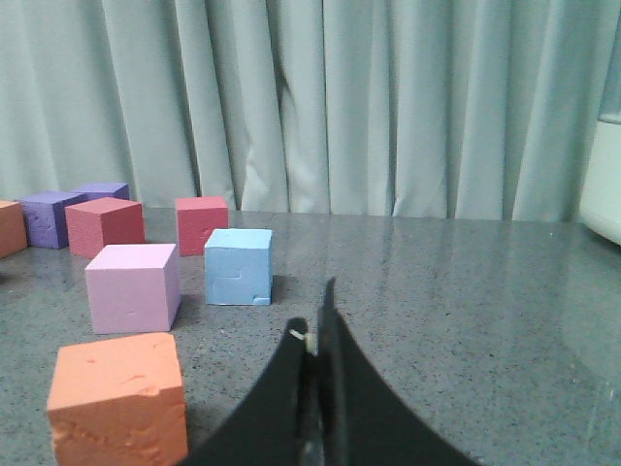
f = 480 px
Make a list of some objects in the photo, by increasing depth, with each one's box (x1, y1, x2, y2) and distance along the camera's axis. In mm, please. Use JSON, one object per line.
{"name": "orange cube", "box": [48, 333, 187, 466], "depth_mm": 237}
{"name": "pink cube", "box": [85, 244, 180, 334], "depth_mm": 399}
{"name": "light blue cube", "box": [205, 228, 273, 305], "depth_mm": 453}
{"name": "pink cube", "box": [65, 197, 146, 258], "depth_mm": 559}
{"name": "pink cube", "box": [176, 196, 228, 256], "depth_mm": 584}
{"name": "purple cube", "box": [18, 191, 87, 249], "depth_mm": 597}
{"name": "white cylindrical object", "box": [580, 121, 621, 245], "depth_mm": 649}
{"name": "purple cube", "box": [72, 183, 129, 200], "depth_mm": 656}
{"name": "white curtain", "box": [0, 0, 620, 220], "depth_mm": 726}

